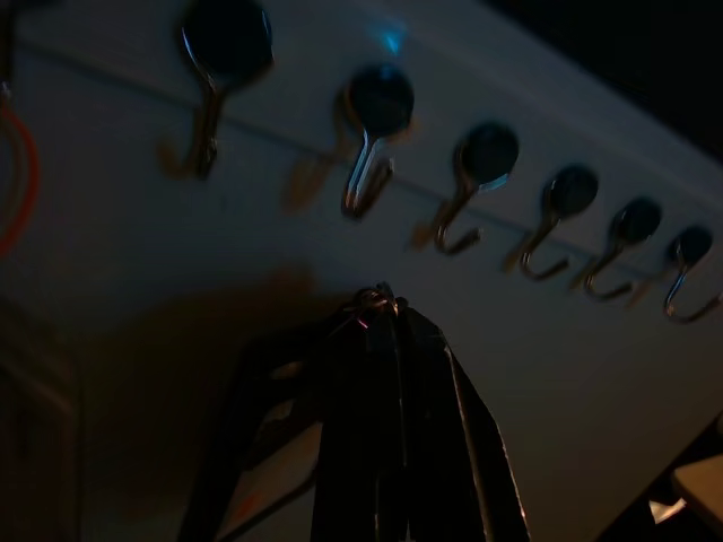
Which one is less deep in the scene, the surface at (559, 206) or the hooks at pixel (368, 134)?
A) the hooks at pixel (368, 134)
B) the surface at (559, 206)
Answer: A
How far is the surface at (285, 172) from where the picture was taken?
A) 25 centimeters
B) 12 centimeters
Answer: B
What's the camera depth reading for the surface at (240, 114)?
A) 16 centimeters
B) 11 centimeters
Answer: B
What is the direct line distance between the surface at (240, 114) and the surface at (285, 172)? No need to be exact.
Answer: 2 centimeters.
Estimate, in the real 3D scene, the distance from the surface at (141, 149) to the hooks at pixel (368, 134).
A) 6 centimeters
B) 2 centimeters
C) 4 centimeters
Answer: A
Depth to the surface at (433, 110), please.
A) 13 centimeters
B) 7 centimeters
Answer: A
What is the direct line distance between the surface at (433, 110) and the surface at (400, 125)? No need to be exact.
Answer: 1 centimeter.
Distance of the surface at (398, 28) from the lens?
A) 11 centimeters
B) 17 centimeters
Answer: A
